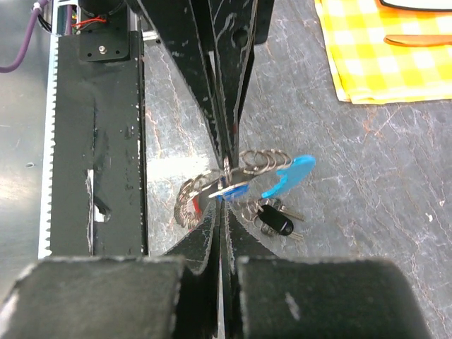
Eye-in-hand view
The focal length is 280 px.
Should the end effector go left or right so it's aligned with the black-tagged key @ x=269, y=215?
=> Right, no doubt.
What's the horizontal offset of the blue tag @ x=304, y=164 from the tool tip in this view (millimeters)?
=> Just about 64 mm to the right.
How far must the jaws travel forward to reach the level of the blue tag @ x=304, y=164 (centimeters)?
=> 6.1 cm or so.
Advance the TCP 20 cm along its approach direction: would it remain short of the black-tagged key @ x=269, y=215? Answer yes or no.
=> no
